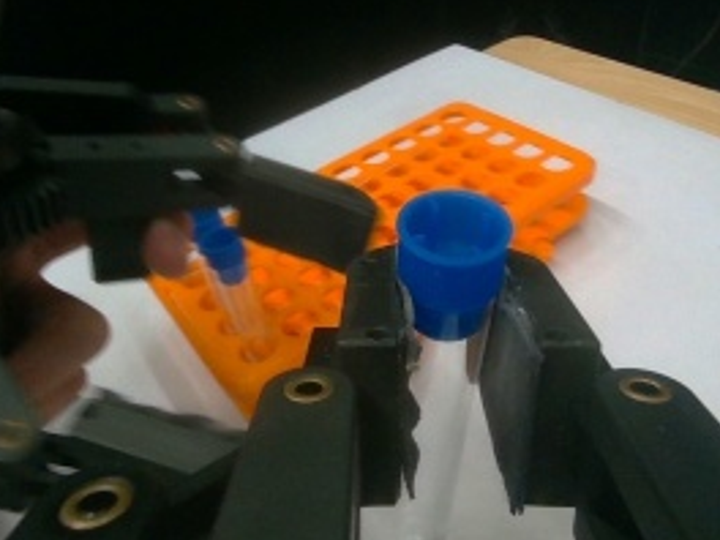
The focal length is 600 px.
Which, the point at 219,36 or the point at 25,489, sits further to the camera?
the point at 219,36

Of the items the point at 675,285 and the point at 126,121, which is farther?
the point at 675,285

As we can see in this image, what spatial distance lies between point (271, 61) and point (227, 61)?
0.321ft

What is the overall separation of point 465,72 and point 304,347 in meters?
0.38

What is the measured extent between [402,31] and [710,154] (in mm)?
1076

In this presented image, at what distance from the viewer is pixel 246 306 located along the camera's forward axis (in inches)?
9.82

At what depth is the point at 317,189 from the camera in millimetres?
160

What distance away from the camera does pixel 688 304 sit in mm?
309

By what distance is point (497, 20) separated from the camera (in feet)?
5.06

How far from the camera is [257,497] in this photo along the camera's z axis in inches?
1.90

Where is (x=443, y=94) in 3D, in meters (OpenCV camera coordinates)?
(0.076, -0.159, 0.531)

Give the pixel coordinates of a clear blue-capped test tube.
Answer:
(440, 350)

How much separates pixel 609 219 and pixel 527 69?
0.23m

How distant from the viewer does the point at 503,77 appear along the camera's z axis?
0.54m

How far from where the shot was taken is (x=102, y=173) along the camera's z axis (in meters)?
0.15

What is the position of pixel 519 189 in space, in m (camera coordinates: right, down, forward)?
(0.090, -0.045, 0.329)

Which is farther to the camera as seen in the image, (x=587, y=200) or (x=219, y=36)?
(x=219, y=36)

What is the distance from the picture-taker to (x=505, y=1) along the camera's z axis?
152.6cm
